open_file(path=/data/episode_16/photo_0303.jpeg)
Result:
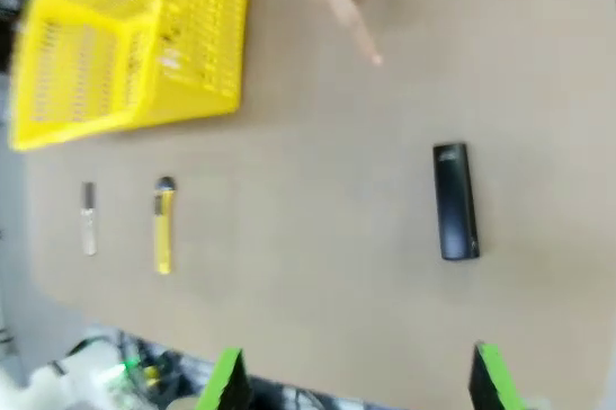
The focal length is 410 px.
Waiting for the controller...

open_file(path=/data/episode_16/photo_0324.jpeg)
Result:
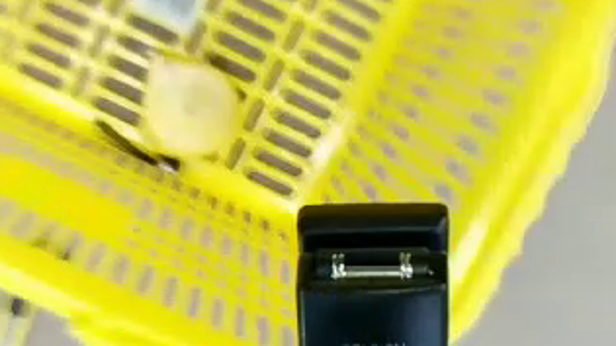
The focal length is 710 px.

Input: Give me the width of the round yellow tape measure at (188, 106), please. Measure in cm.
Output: 5.8 cm.
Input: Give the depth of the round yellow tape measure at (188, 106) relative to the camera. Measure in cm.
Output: 40.2 cm.
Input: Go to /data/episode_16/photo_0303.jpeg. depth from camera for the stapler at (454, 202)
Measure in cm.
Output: 36.7 cm.
